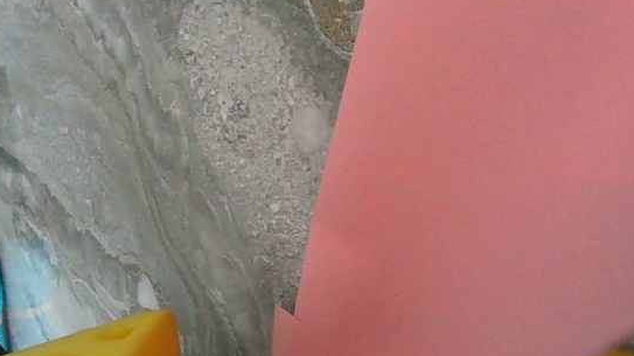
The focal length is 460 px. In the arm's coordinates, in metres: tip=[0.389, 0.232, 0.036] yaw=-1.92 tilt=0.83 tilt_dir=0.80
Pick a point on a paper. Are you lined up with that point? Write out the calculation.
Paper: at (492, 243)
Where the gripper would land if it went straight down: (359, 302)
Error right in the picture ≈ 0.030 m
Error up in the picture ≈ 0.022 m
Picture right, in the arm's axes = (cos(yaw), sin(yaw)) = (cos(-1.92), sin(-1.92)) = (-0.342, -0.940)
Picture up, in the arm's axes = (-sin(yaw), cos(yaw)) = (0.940, -0.342)
Move = error right × picture right + error up × picture up = 0.030 × (-0.342, -0.940) + 0.022 × (0.940, -0.342) = (0.010, -0.036) m
New position = tip + move = (0.389, 0.232) + (0.010, -0.036) = (0.399, 0.196) m
Length of the move = √(0.010² + (-0.036)²) = 0.037 m
Lined up (within 0.02 m)? 0.037 ≥ 0.02, so no
